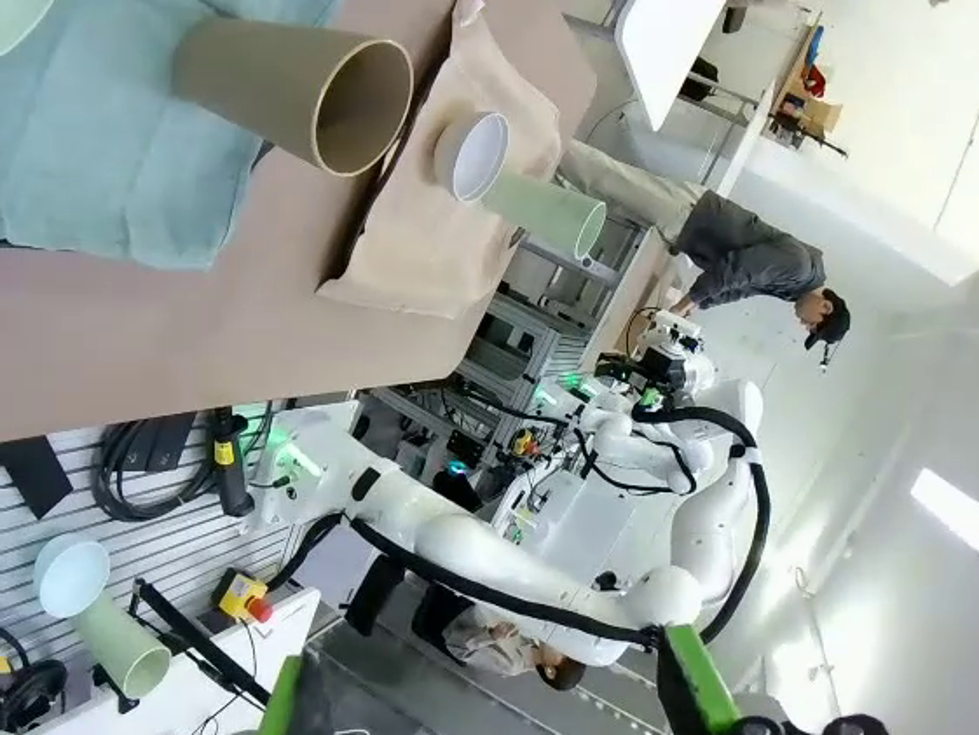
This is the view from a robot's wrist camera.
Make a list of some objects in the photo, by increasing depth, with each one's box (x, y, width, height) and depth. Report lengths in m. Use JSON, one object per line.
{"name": "blue cloth", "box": [0, 0, 340, 269], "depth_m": 0.316}
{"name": "brown cup", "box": [173, 17, 241, 159], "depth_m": 0.371}
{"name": "light green cup", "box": [73, 594, 98, 106], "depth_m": 0.605}
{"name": "coiled black cable", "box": [91, 402, 183, 120], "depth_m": 0.641}
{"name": "beige cloth", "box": [318, 2, 244, 317], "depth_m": 0.776}
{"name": "light green cup", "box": [482, 171, 125, 89], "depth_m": 0.796}
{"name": "white table", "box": [567, 0, 157, 131], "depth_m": 1.174}
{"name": "white table", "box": [714, 82, 61, 115], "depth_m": 3.111}

